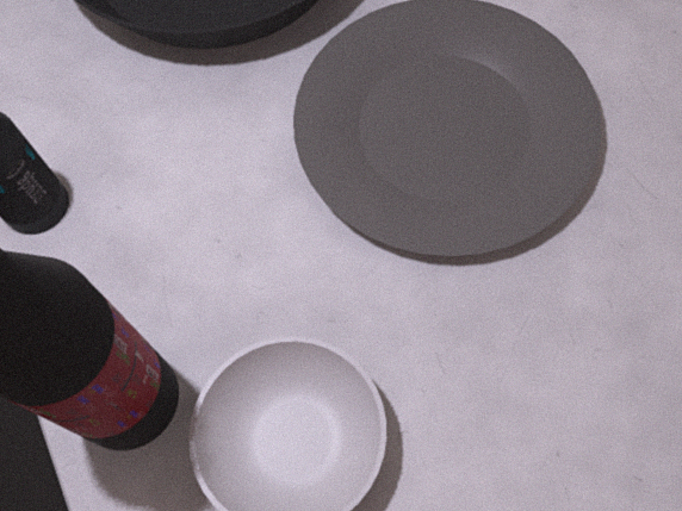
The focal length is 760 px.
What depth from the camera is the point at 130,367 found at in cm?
36.2

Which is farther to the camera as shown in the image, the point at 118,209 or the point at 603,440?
the point at 118,209

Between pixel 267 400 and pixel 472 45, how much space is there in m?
0.277

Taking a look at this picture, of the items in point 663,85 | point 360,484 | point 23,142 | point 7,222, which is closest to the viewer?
point 360,484

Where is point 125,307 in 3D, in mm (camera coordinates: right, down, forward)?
(-131, 32, 469)

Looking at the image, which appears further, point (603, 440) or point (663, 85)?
point (663, 85)

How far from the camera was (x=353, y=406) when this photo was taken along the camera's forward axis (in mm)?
426

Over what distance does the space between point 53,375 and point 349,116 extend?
27.3 cm

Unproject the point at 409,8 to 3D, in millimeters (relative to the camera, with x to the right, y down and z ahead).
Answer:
(48, -172, 532)

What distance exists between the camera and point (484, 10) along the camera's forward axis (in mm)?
528

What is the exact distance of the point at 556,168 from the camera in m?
0.479

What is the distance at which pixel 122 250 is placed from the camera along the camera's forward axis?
485mm

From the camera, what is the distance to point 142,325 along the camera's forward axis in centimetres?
46.4

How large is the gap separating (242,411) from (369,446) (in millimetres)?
75

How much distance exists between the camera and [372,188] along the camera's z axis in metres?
0.483

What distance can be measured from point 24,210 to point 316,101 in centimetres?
19.4

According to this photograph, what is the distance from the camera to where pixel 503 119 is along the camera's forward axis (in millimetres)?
504
